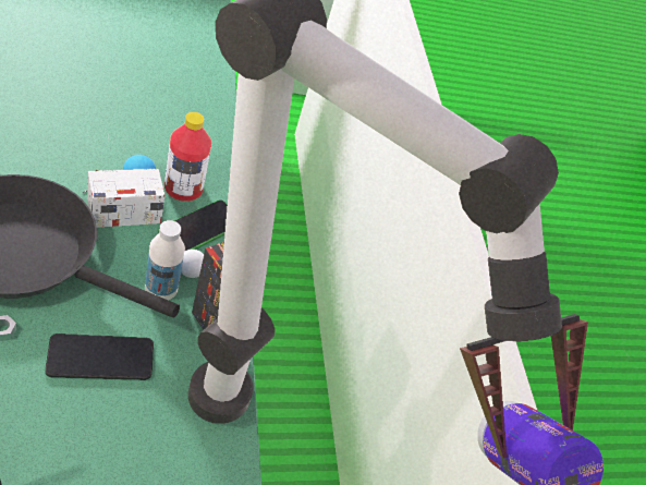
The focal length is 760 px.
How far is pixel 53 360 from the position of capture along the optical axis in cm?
111.7

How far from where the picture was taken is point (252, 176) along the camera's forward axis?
795 millimetres

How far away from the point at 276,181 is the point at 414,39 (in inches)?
31.46

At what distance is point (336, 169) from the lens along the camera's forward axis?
1.977 meters

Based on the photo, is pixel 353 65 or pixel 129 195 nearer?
pixel 353 65

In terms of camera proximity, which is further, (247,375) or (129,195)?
(129,195)

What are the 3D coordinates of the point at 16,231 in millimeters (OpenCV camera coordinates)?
(-490, -17, 1249)

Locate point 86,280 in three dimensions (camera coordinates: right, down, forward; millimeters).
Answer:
(-360, 58, 1182)

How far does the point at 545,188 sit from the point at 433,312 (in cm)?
61.6

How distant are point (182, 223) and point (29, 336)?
0.319m

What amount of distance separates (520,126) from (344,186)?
1.216 meters

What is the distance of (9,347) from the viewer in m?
1.123

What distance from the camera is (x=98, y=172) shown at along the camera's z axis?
1.279 m

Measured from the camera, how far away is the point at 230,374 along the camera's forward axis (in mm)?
1013

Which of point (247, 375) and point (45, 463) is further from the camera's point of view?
point (247, 375)

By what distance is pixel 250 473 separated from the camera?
42.72 inches

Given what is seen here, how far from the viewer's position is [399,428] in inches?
55.89

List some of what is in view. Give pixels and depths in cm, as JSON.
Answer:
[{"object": "bottle", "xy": [165, 262], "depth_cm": 116.0}, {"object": "phone", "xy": [99, 356], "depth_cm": 113.7}, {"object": "jar", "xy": [545, 458], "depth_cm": 71.5}, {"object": "nut", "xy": [2, 322], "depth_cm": 113.5}]
